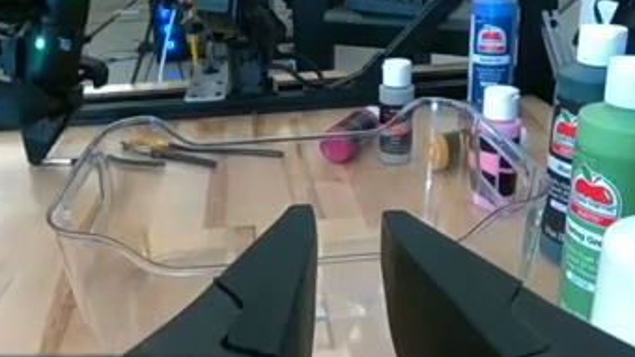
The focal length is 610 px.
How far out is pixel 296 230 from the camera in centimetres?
9.6

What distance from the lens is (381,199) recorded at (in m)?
0.413

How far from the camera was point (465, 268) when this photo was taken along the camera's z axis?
0.081 metres

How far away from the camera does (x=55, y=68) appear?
0.495m

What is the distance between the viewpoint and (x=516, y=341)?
0.063 m

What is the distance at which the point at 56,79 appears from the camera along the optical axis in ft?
1.650

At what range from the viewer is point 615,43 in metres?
0.373

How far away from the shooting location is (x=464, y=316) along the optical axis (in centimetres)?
7.0
